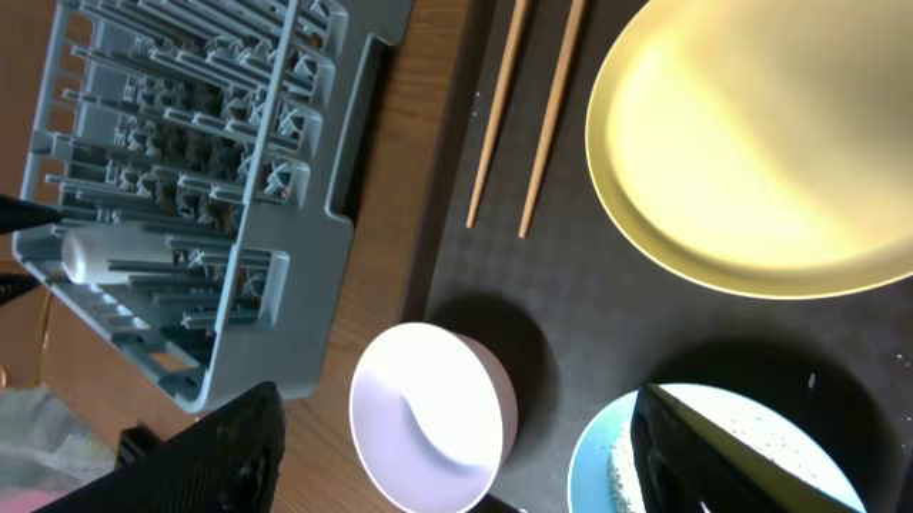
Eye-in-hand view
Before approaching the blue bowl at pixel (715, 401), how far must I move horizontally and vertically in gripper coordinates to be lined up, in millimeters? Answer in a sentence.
The alignment correction needed for the blue bowl at pixel (715, 401) in the gripper's own frame is 118 millimeters to the right and 75 millimeters down.
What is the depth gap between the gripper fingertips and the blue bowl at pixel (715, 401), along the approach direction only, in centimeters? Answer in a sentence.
In the pointing direction, the distance still to close between the jaws and the blue bowl at pixel (715, 401) is 9.0 centimeters.
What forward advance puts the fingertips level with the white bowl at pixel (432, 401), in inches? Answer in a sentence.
For the fingertips to be even with the white bowl at pixel (432, 401), the arm must advance 7.5 inches.
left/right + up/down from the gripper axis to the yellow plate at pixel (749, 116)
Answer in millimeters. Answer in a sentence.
Aligning the claw with the yellow plate at pixel (749, 116) in the gripper frame takes 156 millimeters to the right and 37 millimeters up.
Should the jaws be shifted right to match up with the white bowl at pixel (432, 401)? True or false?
False
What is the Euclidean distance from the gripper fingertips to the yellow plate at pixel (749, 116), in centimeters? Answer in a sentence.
Right now, the yellow plate at pixel (749, 116) is 24.2 centimeters from the gripper tips.
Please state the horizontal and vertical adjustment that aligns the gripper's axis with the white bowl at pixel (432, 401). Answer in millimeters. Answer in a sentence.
The sideways and vertical offset from the gripper's axis to the white bowl at pixel (432, 401) is 15 millimeters to the left and 165 millimeters down.
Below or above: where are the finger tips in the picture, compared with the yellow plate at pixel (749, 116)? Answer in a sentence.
The finger tips appear below the yellow plate at pixel (749, 116) in the picture.
